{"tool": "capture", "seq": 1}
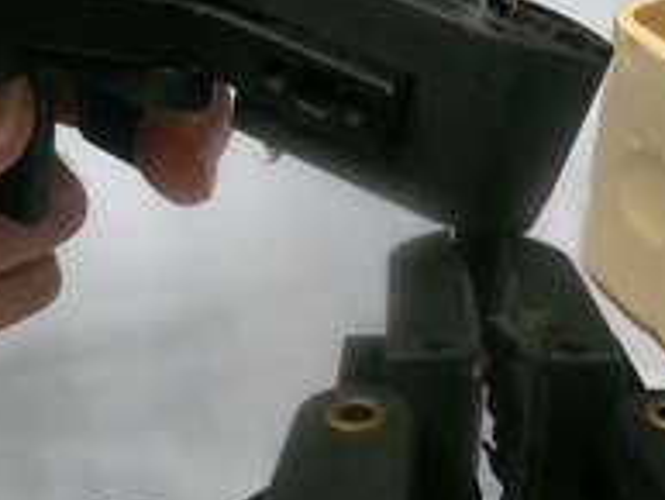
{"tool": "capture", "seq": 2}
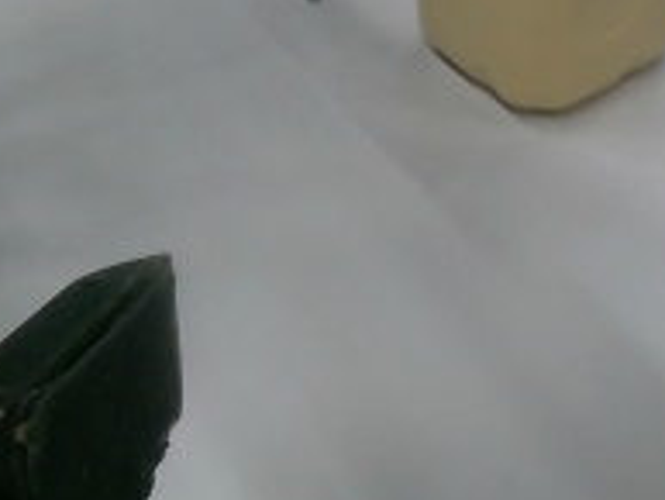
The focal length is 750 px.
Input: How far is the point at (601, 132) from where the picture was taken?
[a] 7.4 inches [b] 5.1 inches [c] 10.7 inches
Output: c
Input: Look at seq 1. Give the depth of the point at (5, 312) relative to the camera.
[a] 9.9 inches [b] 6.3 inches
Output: b
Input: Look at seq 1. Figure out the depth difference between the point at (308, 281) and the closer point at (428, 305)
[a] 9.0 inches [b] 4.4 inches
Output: a
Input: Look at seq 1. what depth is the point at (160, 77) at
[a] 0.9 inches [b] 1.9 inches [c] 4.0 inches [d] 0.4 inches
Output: c
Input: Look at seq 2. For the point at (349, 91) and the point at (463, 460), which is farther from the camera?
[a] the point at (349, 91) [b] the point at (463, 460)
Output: a
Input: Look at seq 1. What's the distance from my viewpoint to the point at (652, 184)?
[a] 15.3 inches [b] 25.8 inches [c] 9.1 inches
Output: c
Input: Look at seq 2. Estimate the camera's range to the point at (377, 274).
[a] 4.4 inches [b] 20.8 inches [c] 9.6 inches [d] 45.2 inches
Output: c
